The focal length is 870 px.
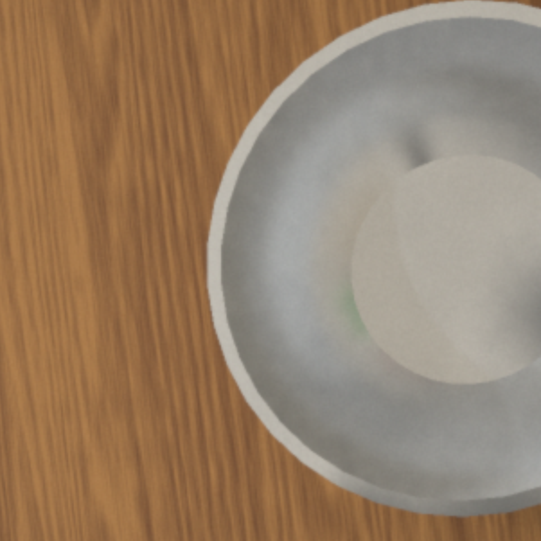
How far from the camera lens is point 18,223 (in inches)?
9.19

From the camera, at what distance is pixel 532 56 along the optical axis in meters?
0.170

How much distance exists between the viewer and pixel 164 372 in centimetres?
21.8

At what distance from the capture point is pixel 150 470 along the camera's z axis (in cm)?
21.8

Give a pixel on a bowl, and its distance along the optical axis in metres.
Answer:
[468, 257], 0.192 metres

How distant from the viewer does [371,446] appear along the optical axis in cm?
17.9

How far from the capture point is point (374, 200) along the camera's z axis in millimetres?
199
